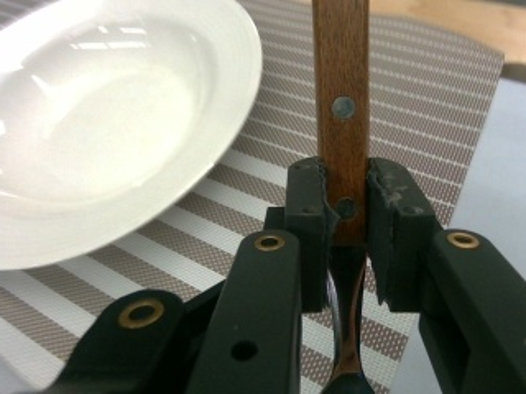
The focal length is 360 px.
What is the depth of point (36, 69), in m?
0.243
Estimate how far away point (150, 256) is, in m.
0.190
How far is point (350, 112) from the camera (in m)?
0.089
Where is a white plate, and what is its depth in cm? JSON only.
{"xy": [114, 81], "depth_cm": 25.1}
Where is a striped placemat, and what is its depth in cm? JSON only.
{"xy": [36, 307], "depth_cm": 18.5}
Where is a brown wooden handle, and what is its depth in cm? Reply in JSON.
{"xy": [346, 68], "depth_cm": 8.8}
